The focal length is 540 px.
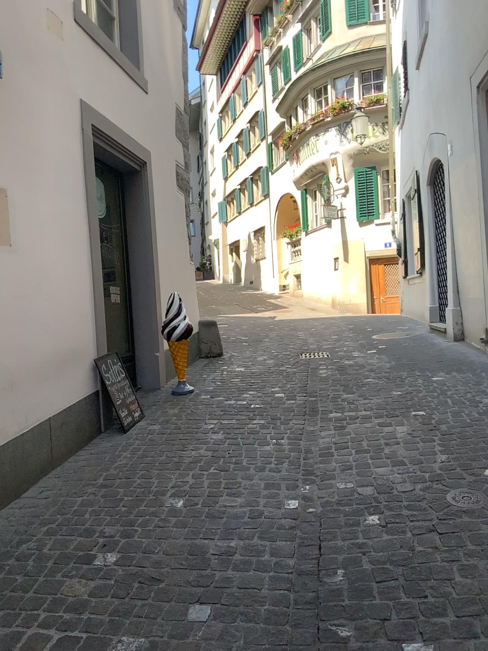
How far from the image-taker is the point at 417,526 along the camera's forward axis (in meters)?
2.43

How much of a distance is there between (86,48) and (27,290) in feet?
7.01

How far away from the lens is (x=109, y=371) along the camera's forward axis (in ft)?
13.8

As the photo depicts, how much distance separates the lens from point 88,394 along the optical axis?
3.96 meters

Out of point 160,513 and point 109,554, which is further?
point 160,513

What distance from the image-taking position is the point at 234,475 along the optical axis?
10.3 feet

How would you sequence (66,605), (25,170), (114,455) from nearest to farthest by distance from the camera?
(66,605) < (25,170) < (114,455)

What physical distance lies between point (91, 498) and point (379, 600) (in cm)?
166

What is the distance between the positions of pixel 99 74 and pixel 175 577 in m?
3.95

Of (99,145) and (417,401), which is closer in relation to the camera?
(417,401)

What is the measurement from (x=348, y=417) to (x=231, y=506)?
1535mm

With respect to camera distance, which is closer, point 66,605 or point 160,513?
point 66,605

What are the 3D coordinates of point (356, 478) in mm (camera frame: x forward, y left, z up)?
(2996, -612, -852)

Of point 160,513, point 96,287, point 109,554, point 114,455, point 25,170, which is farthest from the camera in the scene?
point 96,287

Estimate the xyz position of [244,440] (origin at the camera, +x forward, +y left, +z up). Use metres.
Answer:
(3.72, 0.01, -0.80)

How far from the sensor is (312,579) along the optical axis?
215 centimetres

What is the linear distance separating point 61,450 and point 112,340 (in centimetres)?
121

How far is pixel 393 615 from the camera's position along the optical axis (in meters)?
1.90

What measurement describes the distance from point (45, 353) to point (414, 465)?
2345 mm

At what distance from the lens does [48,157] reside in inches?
141

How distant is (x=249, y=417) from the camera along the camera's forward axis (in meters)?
4.23

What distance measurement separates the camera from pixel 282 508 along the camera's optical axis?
2.72 m

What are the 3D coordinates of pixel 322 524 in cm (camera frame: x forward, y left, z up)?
(255, -37, -94)
